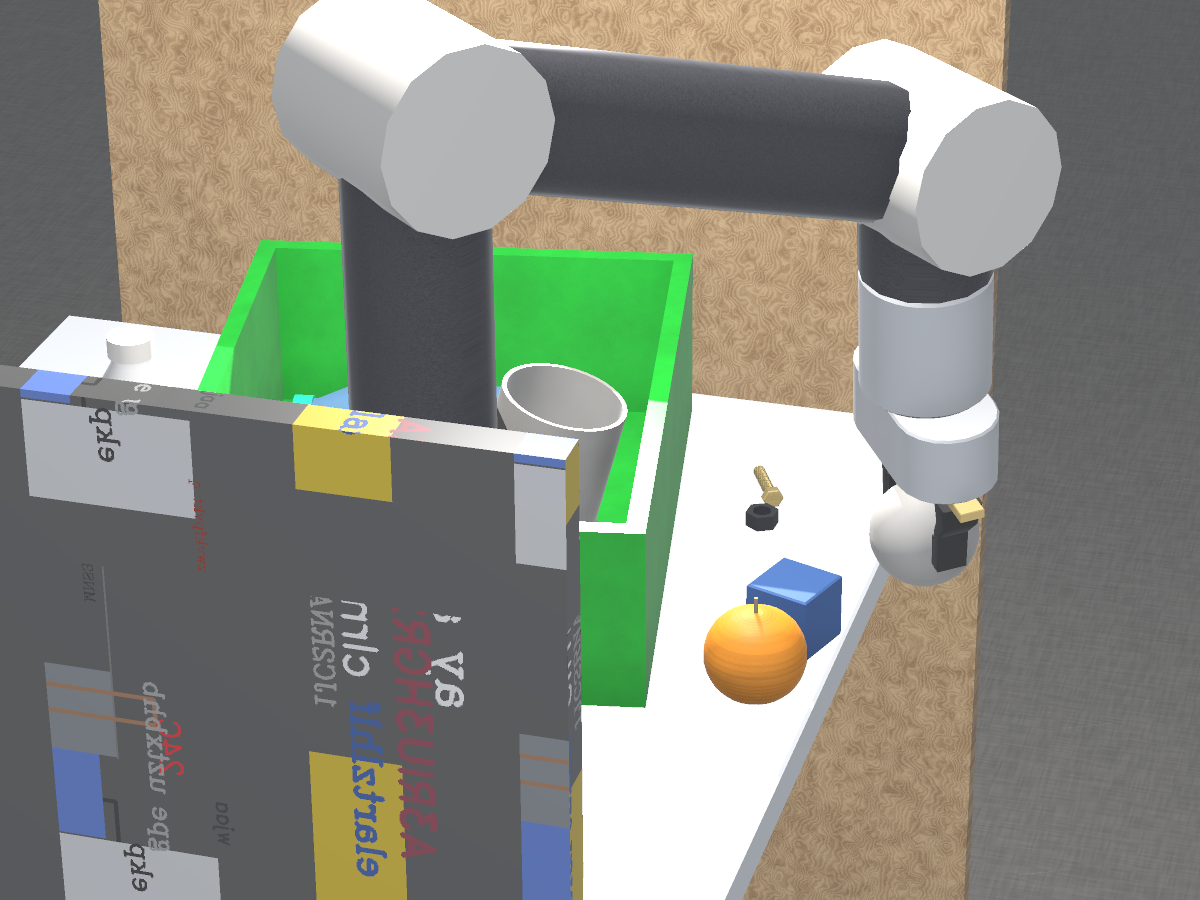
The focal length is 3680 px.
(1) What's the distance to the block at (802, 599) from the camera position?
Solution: 7.4 feet.
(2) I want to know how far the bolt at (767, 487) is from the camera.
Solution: 8.1 feet.
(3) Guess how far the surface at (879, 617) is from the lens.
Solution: 9.1 feet.
